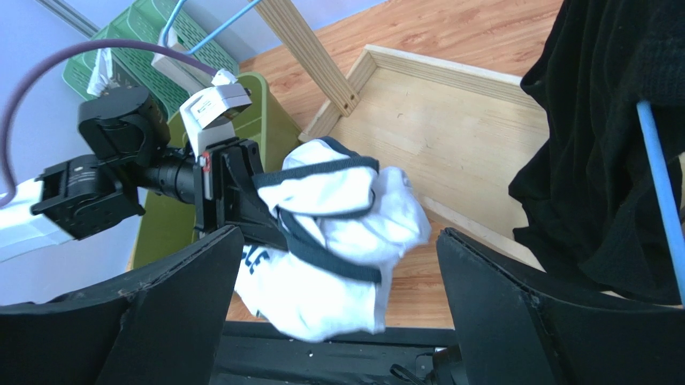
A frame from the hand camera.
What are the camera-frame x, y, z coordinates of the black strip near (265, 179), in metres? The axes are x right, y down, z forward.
-0.069, -0.011, 0.329
